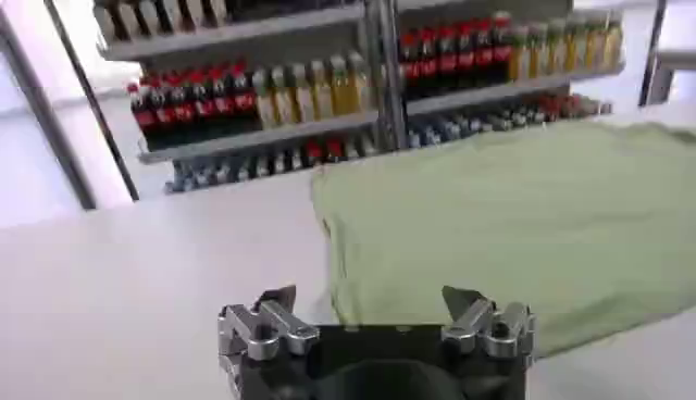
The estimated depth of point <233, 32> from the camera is 1.19 m.
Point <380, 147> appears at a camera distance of 1.44 m.
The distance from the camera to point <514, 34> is 1.34 m.
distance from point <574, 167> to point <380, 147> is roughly 0.96 m
